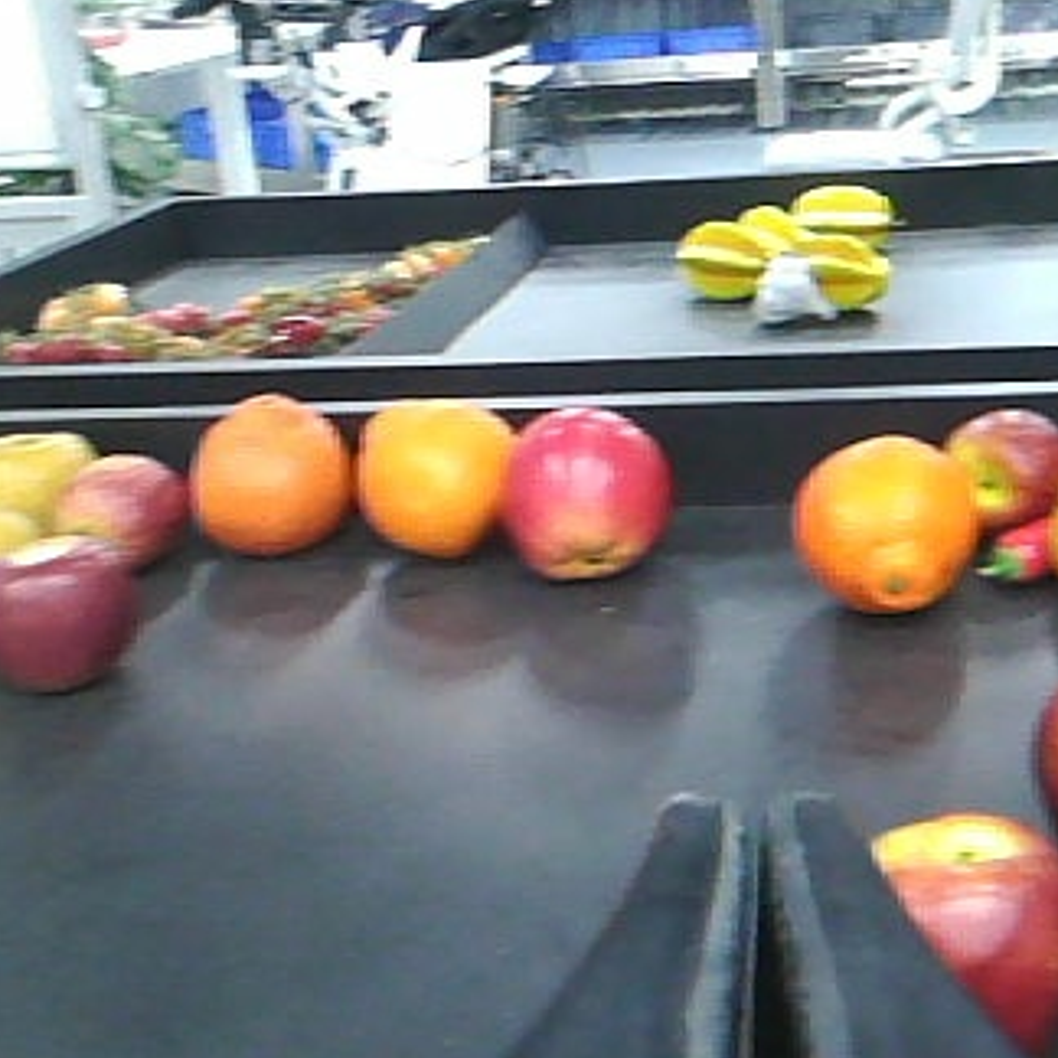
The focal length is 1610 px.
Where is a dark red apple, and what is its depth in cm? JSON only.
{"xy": [57, 599], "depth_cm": 80.1}
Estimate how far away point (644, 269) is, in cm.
167.9
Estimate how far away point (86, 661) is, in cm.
81.5
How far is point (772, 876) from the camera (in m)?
0.104
